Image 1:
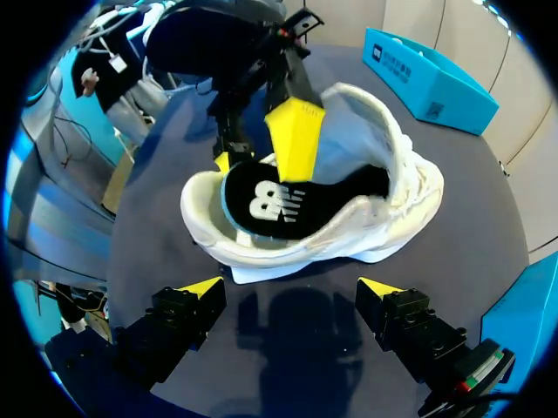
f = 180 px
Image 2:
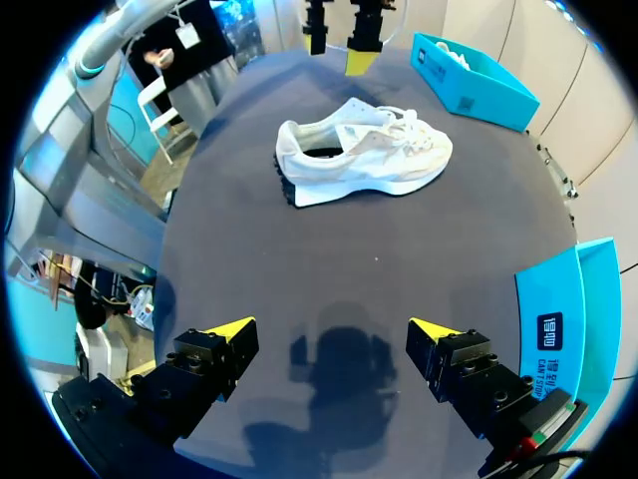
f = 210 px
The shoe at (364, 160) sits 0.25 m from the camera.
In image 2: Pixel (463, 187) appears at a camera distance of 0.32 m.
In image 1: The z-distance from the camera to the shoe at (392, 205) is 0.11 m.
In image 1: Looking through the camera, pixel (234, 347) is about 0.16 m away.
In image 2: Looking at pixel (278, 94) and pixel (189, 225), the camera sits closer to pixel (189, 225).
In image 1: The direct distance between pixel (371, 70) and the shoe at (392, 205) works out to 0.55 m.
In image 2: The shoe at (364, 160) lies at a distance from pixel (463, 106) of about 0.39 m.
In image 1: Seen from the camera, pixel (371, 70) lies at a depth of 0.39 m.
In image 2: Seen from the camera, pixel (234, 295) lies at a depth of 0.28 m.
